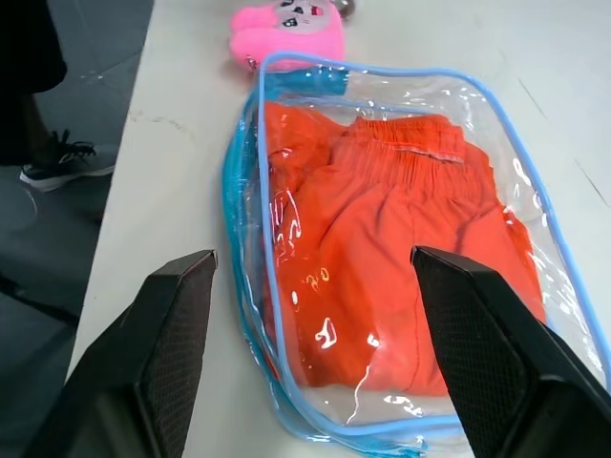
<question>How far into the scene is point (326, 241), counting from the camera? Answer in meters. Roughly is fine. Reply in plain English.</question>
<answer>The depth of point (326, 241) is 0.20 m.</answer>
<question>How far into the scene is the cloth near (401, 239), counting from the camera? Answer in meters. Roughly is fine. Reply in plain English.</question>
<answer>The camera sees the cloth near (401, 239) at a depth of 0.21 m.</answer>
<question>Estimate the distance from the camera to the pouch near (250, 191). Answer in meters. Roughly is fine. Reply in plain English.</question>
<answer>The pouch near (250, 191) appears at a camera distance of 0.21 m.</answer>
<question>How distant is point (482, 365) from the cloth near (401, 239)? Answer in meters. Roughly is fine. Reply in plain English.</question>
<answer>The straight-line distance between the cloth near (401, 239) and point (482, 365) is 0.14 m.</answer>
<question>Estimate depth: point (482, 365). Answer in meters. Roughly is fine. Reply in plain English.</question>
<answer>Measured from the camera, point (482, 365) is 0.07 m away.</answer>
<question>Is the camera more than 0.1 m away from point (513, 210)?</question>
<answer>yes</answer>
